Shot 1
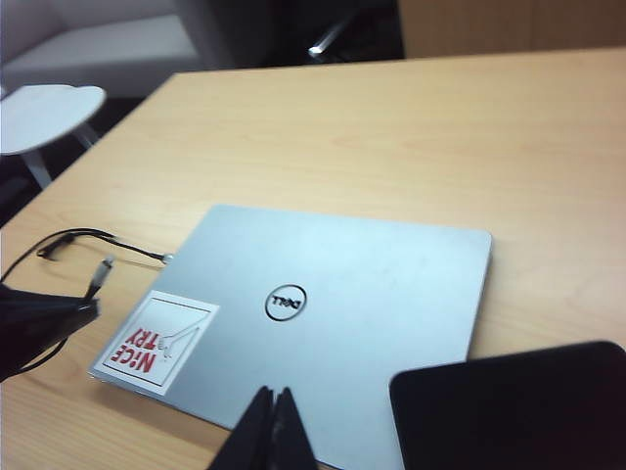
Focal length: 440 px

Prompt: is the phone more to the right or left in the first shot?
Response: right

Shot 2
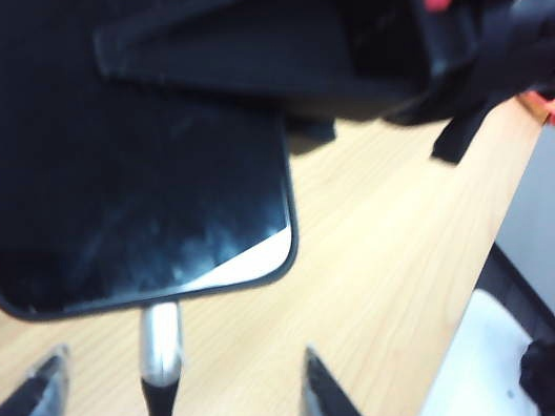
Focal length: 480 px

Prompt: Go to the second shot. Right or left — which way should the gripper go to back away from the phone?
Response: right

